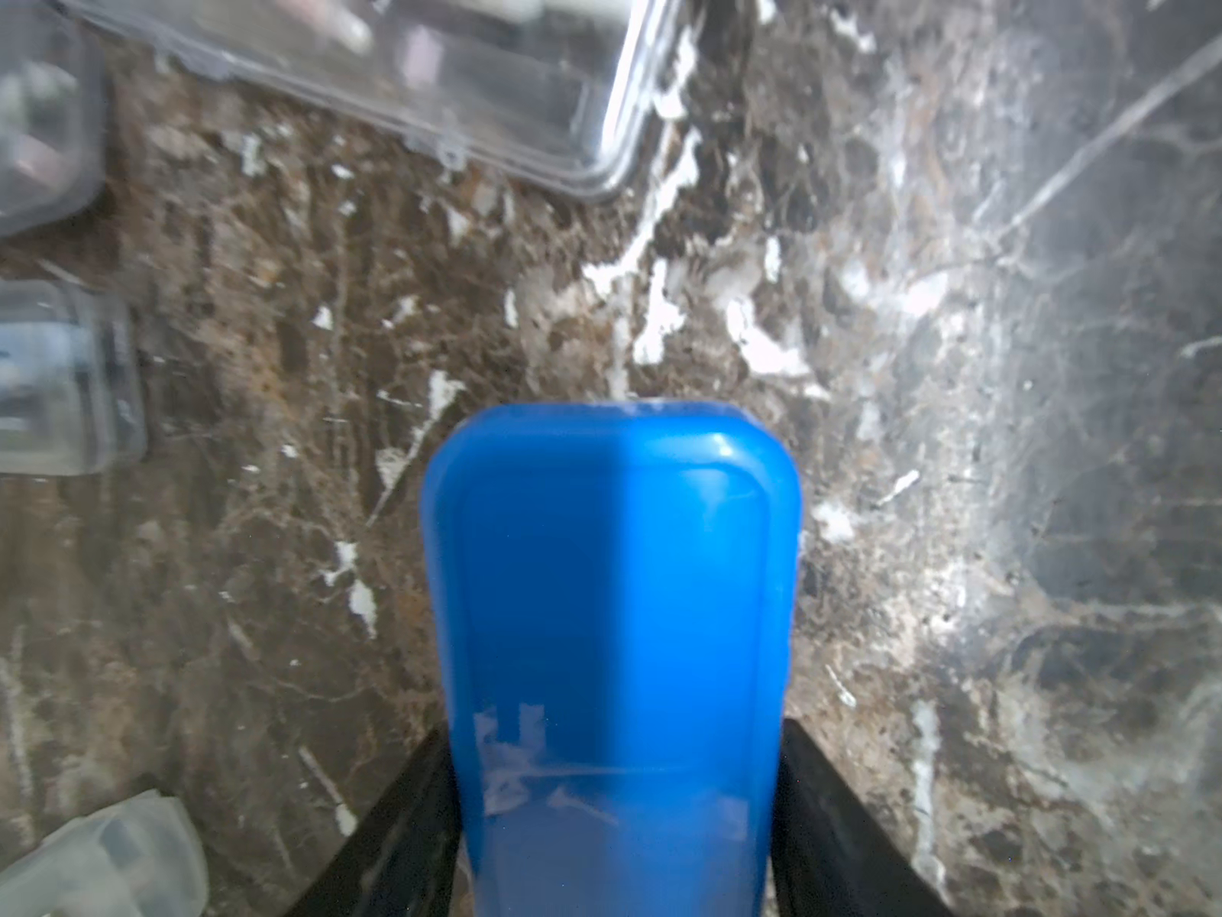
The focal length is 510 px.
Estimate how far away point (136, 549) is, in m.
0.148
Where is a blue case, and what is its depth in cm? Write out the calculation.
Pixel: (611, 523)
Edges: (441, 659), (788, 659)
Size in pixels = 788 - 441 = 347 px
True size ≈ 4.7 cm
Distance from the camera = focal length * true size / size in pixels = 510 * 4.7 / 347 = 6.9 cm
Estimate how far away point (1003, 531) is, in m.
0.100
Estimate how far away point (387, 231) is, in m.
0.118
